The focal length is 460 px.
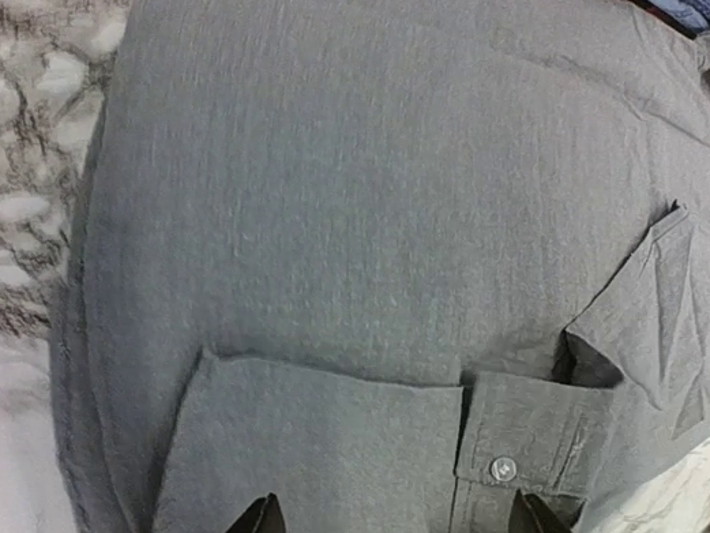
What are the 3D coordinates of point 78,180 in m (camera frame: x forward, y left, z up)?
(0.140, 0.097, 0.030)

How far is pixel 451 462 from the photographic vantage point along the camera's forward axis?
0.636 ft

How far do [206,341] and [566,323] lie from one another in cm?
18.1

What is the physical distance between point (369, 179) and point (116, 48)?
4.52 inches

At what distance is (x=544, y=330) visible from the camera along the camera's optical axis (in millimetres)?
220

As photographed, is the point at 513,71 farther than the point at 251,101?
Yes

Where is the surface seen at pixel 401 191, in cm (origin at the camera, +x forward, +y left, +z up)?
(19.1, -1.9, 3.2)

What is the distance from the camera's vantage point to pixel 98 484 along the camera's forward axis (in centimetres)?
13.7

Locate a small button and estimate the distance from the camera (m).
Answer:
(503, 468), 0.194 m

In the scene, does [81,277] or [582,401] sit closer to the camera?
[81,277]

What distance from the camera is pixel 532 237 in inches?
8.69

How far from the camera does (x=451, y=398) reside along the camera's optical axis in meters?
0.193

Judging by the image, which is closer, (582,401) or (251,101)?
(251,101)

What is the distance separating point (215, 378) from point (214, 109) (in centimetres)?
9.8

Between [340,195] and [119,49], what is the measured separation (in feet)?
0.345

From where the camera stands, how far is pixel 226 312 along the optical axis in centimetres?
15.9

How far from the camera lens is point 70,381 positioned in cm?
13.7

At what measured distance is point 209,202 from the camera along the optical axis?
159 mm
